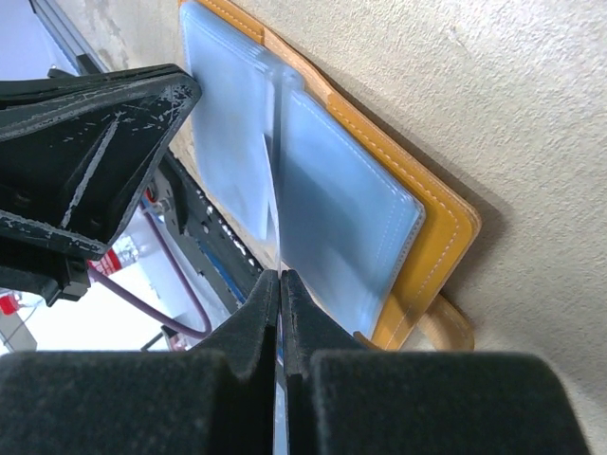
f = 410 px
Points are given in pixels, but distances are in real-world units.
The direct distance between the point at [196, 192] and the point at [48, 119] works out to 157 mm.
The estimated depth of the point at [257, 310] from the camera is 100 mm.
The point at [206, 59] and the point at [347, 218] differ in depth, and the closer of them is the point at [347, 218].
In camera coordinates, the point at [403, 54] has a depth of 105 mm.
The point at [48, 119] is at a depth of 141 mm.
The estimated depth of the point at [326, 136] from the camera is 130 mm.
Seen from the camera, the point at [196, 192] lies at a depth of 297 mm.
